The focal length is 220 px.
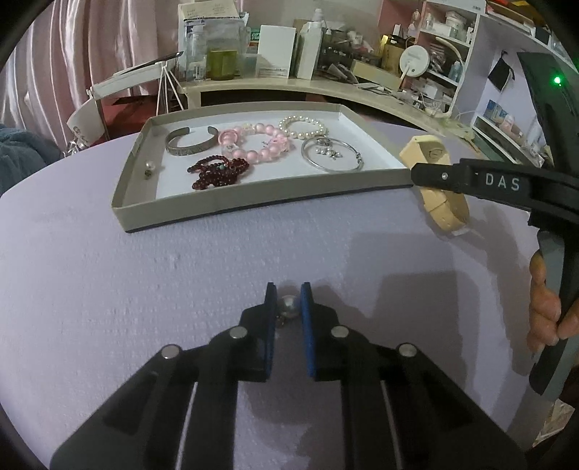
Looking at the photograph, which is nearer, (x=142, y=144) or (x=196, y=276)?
(x=196, y=276)

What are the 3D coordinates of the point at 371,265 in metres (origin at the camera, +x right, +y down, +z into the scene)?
(0.059, 0.021, 0.152)

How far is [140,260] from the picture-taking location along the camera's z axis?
13.1cm

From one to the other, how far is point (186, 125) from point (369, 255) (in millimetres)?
275

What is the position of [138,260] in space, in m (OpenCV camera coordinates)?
(-0.106, 0.017, 0.131)

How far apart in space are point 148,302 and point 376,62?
1.200 m

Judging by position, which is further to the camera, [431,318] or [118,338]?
[431,318]

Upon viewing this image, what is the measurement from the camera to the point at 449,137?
0.498 m

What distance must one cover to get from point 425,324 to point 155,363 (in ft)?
0.514

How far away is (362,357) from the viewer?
0.062m

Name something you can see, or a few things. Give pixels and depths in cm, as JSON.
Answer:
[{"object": "tray", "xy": [254, 194], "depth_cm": 16.1}, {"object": "stray pearl earring", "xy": [288, 306], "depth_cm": 12.1}]

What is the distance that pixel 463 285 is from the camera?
0.486ft

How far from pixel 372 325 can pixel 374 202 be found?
4.67 inches

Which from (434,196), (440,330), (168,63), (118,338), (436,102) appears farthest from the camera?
(436,102)

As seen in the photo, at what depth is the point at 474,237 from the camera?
19.2 centimetres

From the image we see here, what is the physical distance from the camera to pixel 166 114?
232mm

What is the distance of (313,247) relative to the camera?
156 mm

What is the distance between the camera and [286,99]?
2.092ft
